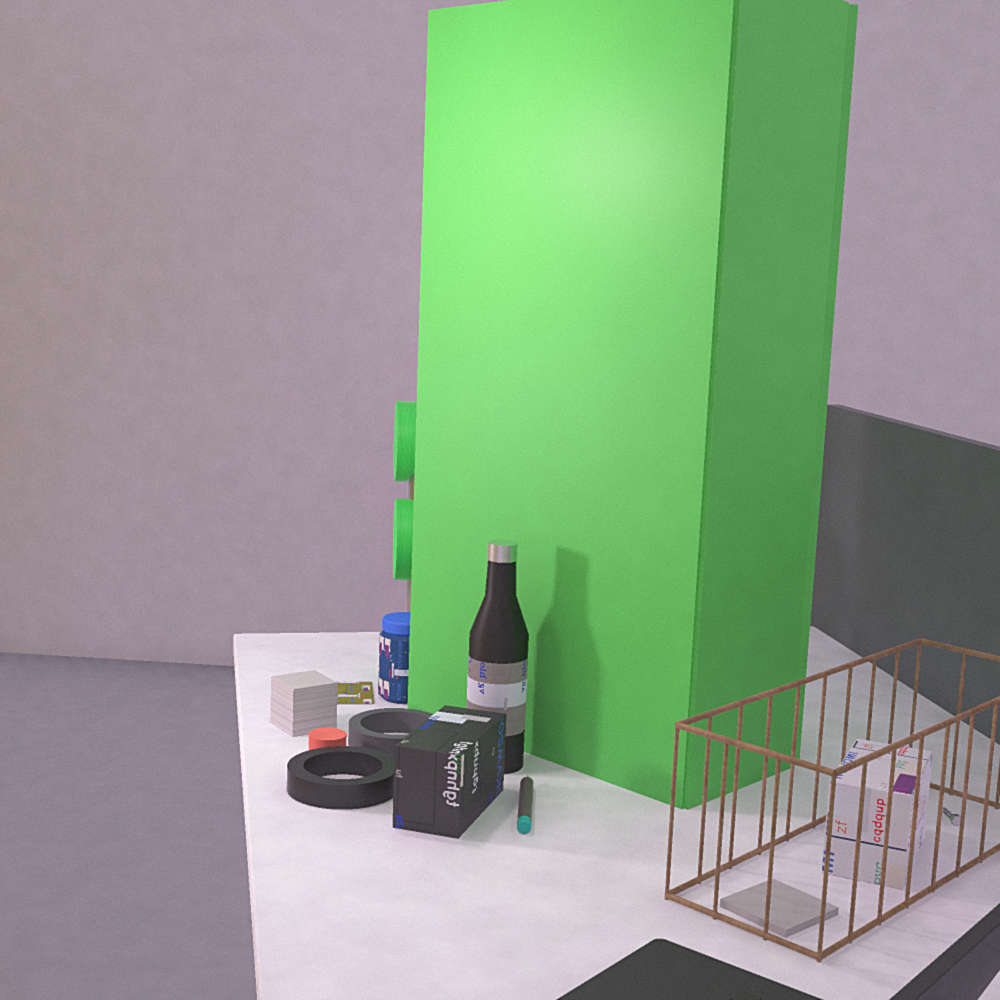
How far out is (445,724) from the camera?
1.36 meters

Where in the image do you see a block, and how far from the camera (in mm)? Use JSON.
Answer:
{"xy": [303, 702], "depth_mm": 1545}

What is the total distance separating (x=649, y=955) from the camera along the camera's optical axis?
1.07 meters

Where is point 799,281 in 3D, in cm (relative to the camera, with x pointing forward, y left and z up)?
(139.0, -28.6, 20.9)

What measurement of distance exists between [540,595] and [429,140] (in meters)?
0.49

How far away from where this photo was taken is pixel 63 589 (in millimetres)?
4983

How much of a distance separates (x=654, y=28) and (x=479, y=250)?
297mm

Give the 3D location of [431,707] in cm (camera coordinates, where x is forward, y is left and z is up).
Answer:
(162.4, 7.6, -23.1)

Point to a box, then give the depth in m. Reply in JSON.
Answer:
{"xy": [877, 814], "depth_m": 1.226}

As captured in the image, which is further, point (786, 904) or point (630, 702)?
point (630, 702)

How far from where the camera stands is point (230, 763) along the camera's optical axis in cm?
405.7

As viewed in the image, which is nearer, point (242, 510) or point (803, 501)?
point (803, 501)

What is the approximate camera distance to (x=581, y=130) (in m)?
1.39

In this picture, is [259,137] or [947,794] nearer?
[947,794]

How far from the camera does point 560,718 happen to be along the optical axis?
1.49 metres

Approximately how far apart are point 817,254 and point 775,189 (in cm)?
9.7

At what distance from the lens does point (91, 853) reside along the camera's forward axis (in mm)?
3431

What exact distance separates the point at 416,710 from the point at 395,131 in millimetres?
3387

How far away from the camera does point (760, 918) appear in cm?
114.9
